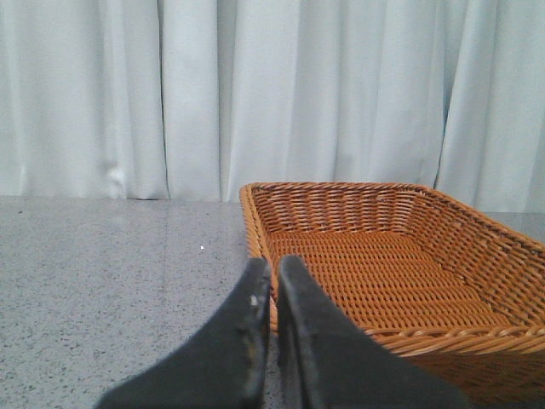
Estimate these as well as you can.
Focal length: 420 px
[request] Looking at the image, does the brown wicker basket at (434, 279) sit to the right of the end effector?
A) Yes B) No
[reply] A) Yes
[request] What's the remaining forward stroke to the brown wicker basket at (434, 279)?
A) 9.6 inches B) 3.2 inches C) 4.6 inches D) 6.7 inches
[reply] A) 9.6 inches
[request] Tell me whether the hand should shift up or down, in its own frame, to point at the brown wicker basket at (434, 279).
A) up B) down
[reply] B) down
